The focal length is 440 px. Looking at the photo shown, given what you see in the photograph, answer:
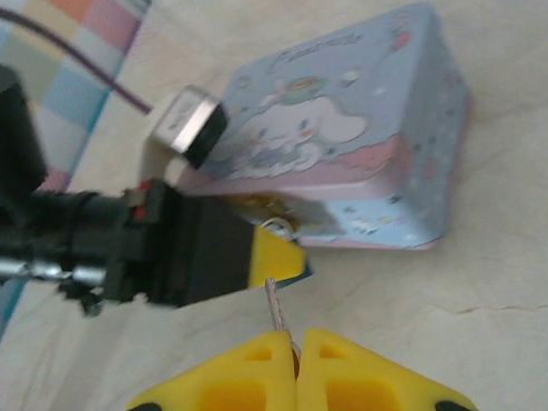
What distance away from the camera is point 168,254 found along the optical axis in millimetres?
245

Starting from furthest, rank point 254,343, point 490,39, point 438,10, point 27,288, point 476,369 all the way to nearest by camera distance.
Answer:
point 27,288 → point 438,10 → point 490,39 → point 476,369 → point 254,343

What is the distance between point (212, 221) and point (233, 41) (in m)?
0.37

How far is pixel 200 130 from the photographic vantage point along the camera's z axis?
0.25 metres

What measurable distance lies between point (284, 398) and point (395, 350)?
0.21 metres

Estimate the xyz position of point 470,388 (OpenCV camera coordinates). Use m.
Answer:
(0.103, 0.095, 0.226)

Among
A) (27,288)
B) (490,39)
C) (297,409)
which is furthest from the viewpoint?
(27,288)

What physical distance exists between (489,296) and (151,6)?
79.3 cm

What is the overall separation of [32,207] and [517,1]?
340 mm

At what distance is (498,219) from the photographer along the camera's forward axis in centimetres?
24.8

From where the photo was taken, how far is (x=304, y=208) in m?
0.25

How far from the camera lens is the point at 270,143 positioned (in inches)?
10.36

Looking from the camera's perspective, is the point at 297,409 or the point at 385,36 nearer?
the point at 297,409

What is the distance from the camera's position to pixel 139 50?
75.5 centimetres

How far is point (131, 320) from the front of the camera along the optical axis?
0.46 m

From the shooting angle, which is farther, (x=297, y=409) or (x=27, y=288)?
(x=27, y=288)

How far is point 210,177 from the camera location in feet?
0.93

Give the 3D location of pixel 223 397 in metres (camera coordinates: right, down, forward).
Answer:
(-0.008, 0.032, 0.074)

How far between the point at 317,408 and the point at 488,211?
8.93 inches

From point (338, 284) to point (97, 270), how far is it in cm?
15.6

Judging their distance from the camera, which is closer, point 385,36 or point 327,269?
point 385,36

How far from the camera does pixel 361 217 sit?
237mm

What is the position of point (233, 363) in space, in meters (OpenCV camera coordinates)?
(-0.007, 0.028, 0.077)
